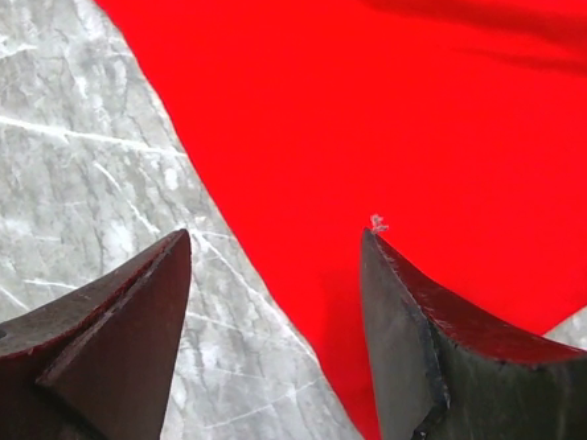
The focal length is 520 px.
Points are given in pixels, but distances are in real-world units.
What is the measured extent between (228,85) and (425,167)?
9.6 centimetres

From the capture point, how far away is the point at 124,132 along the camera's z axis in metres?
0.245

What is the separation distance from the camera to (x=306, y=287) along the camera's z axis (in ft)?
0.798

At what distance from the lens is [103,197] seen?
0.251 metres

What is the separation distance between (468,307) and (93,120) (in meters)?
0.209

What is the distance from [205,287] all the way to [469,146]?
13.7 centimetres

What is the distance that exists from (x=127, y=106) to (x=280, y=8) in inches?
3.37

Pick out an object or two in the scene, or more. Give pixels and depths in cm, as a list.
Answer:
- shirt (452, 38): 22.0 cm

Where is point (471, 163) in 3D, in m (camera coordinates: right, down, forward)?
(0.078, -0.025, 0.226)

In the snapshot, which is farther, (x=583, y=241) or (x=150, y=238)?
(x=150, y=238)

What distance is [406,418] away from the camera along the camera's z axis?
8.9cm

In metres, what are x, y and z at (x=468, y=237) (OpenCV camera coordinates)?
(0.077, 0.007, 0.231)

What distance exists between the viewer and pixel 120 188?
0.818ft

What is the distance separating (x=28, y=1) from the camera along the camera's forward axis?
24.3 centimetres

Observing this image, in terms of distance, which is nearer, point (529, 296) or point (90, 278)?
point (529, 296)

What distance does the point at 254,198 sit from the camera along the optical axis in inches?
9.49

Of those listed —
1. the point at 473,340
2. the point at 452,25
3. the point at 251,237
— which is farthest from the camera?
the point at 251,237

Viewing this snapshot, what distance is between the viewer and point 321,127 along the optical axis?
0.764 feet
